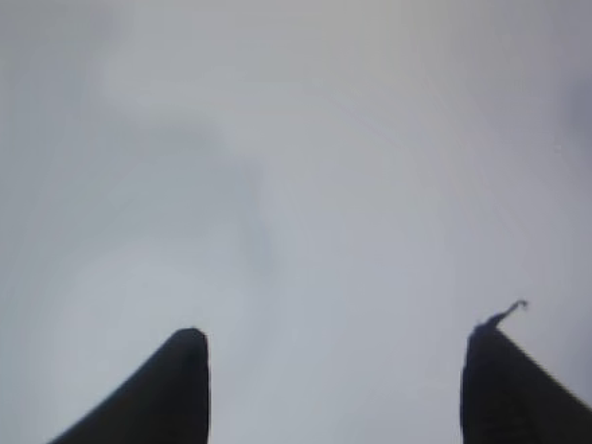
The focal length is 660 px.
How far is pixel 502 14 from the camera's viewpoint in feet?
1.24

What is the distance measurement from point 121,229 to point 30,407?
11.0 centimetres

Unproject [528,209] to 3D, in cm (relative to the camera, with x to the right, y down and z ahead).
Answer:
(13.2, -0.7, 37.1)

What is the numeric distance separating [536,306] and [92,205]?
259 millimetres

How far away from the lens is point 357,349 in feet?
1.22

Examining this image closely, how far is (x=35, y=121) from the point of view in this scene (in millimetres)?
395

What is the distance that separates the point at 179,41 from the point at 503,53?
0.19 meters

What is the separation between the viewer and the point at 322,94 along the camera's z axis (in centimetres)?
38.4

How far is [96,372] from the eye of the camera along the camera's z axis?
15.06 inches

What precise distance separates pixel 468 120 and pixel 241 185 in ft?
0.45

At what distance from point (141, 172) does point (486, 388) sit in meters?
0.31

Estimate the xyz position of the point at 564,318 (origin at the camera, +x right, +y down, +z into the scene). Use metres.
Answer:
(0.149, 0.053, 0.366)

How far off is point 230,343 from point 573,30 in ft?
0.88

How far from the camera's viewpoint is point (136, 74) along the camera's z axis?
39.2 centimetres

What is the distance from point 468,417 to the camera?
0.11m

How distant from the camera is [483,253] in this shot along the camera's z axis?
371 millimetres

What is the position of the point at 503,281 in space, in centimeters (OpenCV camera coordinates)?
(11.7, 3.4, 37.0)

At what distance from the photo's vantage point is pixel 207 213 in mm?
384
